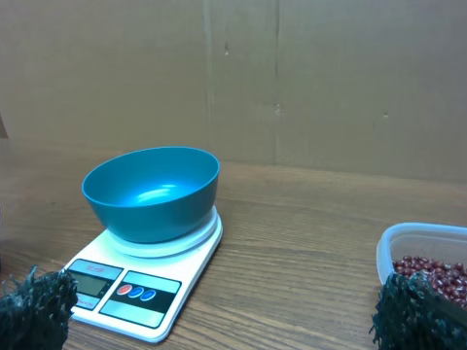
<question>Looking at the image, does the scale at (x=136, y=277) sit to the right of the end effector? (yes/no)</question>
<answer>No.</answer>
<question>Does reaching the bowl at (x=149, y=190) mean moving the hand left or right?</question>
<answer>Left.</answer>
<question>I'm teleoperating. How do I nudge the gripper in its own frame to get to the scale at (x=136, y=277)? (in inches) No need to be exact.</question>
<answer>4 inches to the left / 7 inches down / 7 inches forward.</answer>
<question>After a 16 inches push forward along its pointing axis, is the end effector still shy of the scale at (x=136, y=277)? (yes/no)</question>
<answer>No.</answer>
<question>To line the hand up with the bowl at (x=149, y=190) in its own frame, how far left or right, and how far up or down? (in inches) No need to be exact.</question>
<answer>5 inches to the left / 6 inches down.</answer>
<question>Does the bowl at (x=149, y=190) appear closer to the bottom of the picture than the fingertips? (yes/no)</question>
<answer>No.</answer>
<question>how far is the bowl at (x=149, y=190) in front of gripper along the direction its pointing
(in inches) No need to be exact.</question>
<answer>13 inches.</answer>
